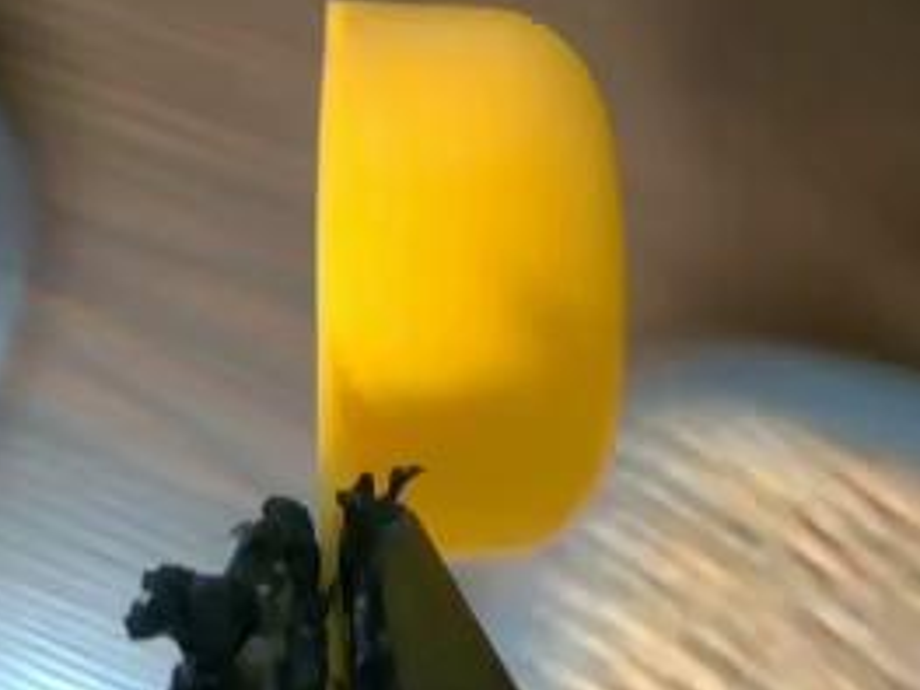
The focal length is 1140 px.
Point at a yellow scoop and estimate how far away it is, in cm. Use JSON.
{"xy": [466, 194], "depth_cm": 11.7}
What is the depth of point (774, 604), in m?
0.22
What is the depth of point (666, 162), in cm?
27.9
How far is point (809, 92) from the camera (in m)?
0.28
